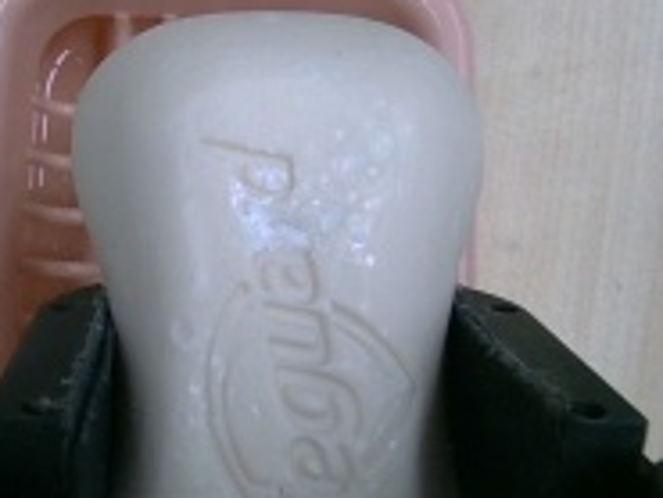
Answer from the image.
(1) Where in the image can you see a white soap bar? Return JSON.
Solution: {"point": [292, 313]}
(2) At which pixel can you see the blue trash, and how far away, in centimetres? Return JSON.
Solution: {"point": null, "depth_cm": null}
